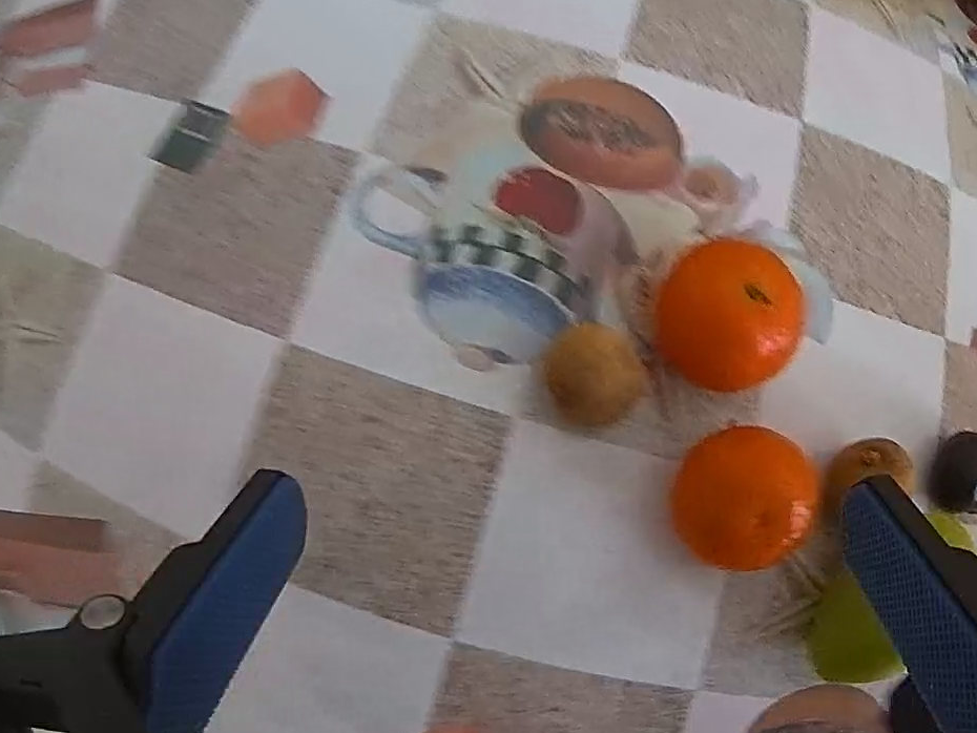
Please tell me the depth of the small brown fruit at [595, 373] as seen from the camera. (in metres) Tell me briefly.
In camera coordinates, the small brown fruit at [595, 373] has a depth of 0.153 metres.
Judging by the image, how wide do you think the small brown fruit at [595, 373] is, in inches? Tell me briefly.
For the small brown fruit at [595, 373], the width is 0.9 inches.
